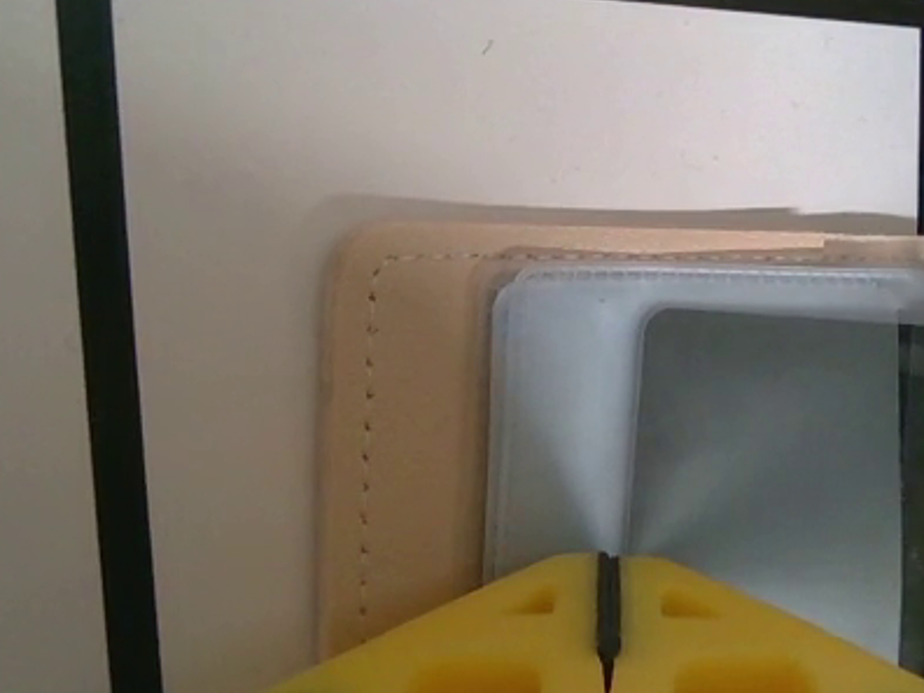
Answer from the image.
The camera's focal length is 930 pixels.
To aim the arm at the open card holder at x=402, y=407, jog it two centimetres to the left and two centimetres up.
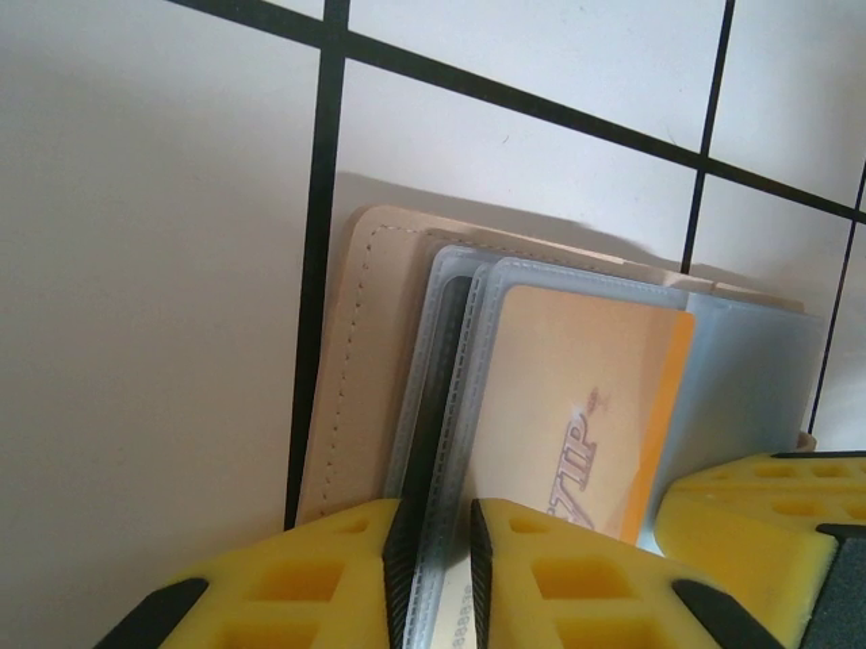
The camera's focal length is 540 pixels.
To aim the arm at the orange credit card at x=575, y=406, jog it three centimetres to the right and one centimetre up.
